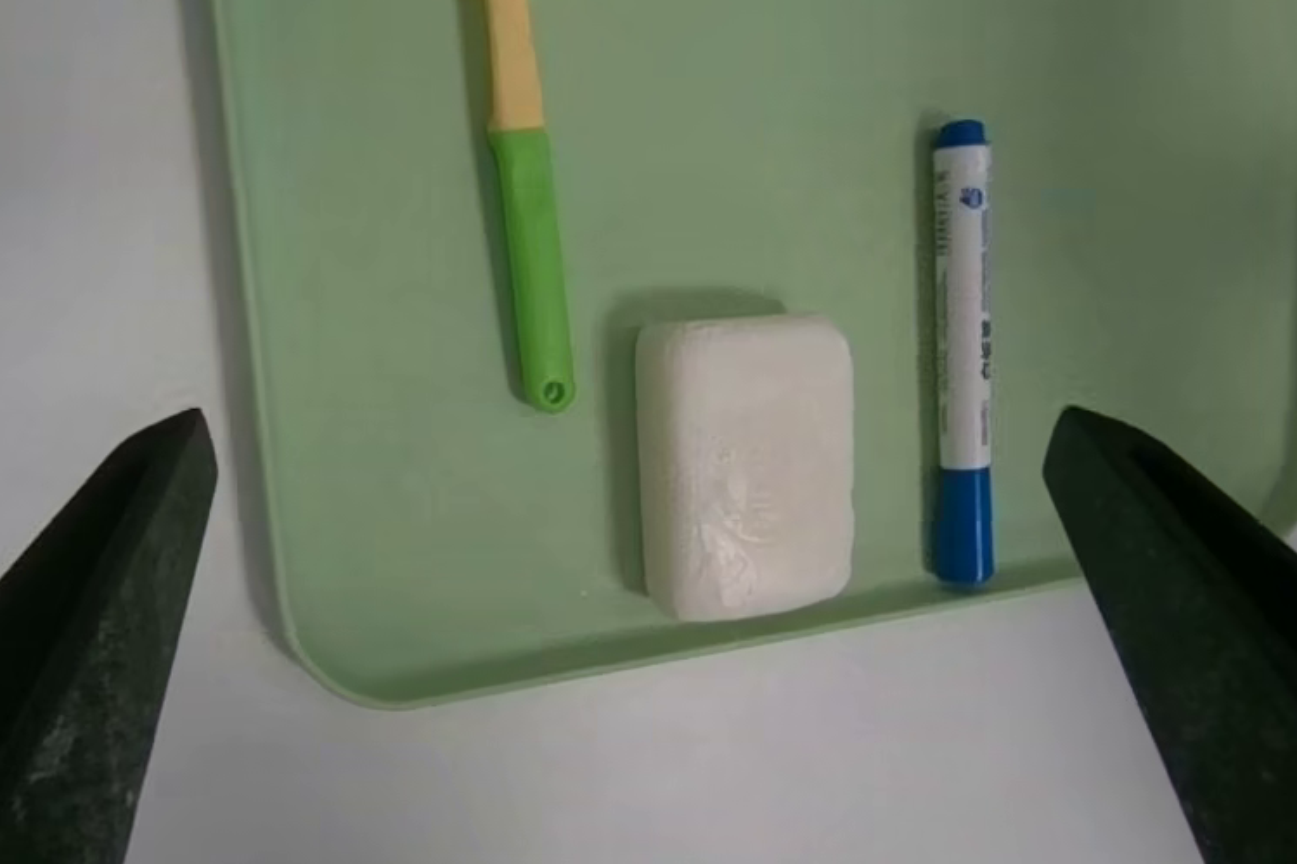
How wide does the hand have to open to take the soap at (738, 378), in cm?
Maybe 6.2 centimeters.

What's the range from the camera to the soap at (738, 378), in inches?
Close to 12.2 inches.

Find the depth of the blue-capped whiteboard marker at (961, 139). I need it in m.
The camera is 0.335 meters from the blue-capped whiteboard marker at (961, 139).

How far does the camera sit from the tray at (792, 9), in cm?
32.8 centimeters, roughly.

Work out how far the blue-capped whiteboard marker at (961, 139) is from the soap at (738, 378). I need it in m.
0.107 meters

